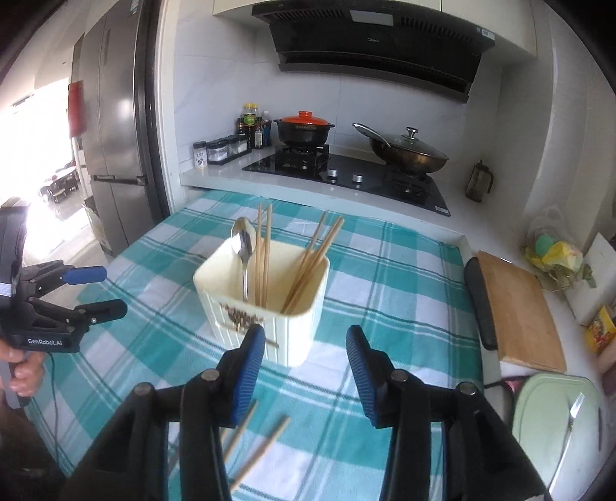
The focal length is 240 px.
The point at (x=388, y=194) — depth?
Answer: Approximately 707mm
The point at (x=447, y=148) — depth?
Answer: Approximately 880mm
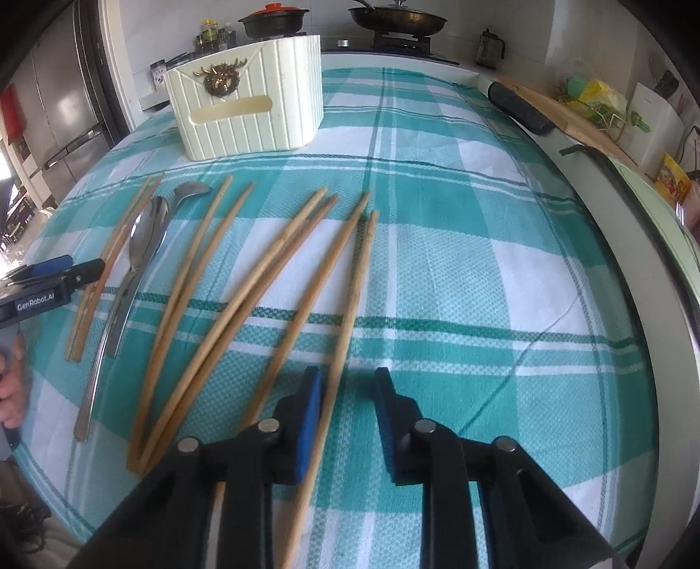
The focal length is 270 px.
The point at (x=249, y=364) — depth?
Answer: Approximately 130mm
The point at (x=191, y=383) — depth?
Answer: Approximately 120mm
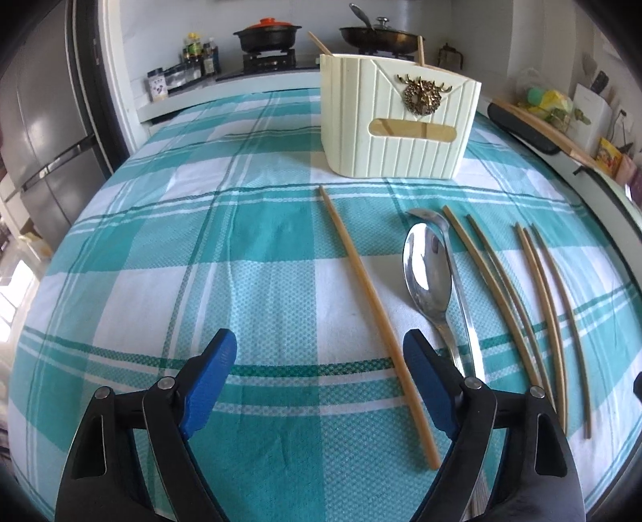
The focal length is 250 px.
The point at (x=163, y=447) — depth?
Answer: Approximately 41mm
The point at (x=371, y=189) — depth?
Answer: Approximately 227mm
